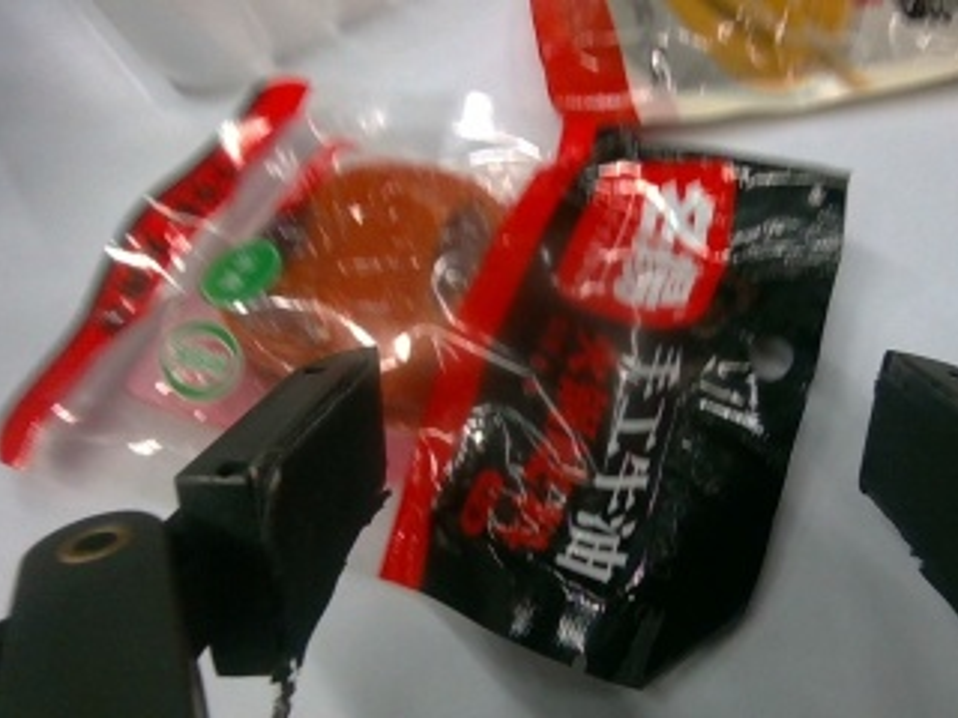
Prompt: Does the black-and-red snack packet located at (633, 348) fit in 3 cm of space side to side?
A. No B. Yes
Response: A

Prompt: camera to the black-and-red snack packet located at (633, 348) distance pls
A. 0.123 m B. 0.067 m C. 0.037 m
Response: A

